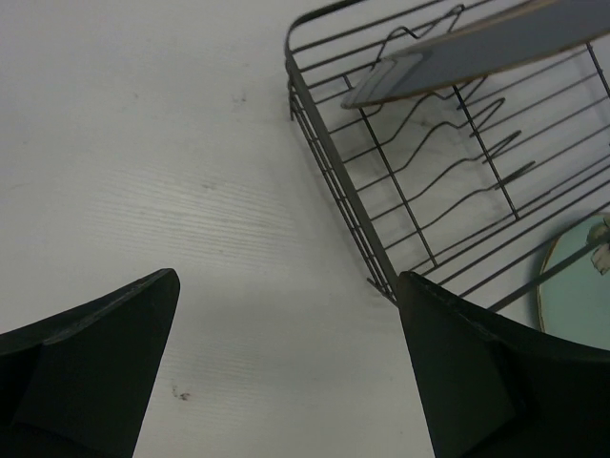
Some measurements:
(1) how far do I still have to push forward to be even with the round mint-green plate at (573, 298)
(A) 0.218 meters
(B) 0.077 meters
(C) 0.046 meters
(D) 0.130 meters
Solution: D
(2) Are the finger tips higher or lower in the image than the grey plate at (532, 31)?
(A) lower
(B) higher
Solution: A
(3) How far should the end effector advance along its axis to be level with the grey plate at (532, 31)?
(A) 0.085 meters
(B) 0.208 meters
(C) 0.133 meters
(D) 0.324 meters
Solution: C
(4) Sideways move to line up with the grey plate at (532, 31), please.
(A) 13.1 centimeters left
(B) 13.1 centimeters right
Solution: B
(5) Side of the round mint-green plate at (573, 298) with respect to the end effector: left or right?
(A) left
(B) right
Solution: B
